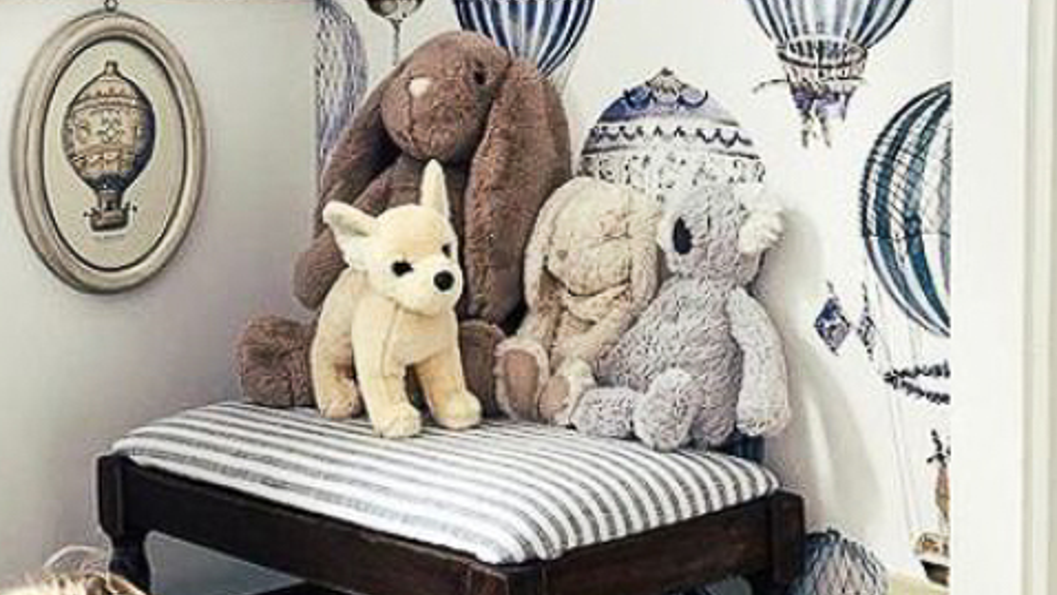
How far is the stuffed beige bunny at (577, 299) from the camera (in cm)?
210.9
